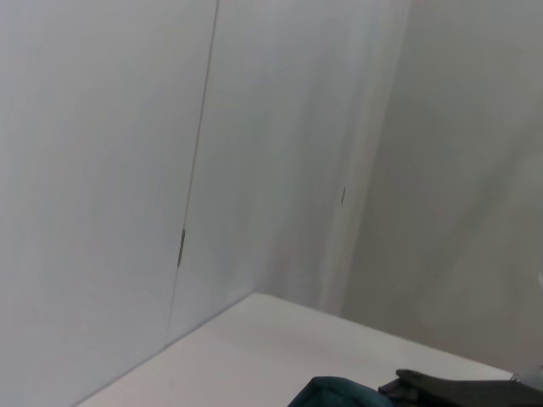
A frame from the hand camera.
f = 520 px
<question>Could you check which is nearer to the camera, the point at (380, 75) or the point at (333, 371)?</question>
<answer>The point at (333, 371).</answer>
<question>From where this photo was taken, how far away is the point at (41, 254) in cm?</question>
<answer>38.8 cm.</answer>
<question>Not the pixel distance, the real one: how far is the point at (41, 254) from the point at (380, 75) in cm?</question>
<answer>112.1 cm.</answer>
<question>What's the distance between the point at (333, 371) and the point at (426, 65) in cm?</question>
<answer>115.5 cm.</answer>
<question>What's the camera's distance to the point at (200, 365) in cm?</question>
<answer>58.7 cm.</answer>
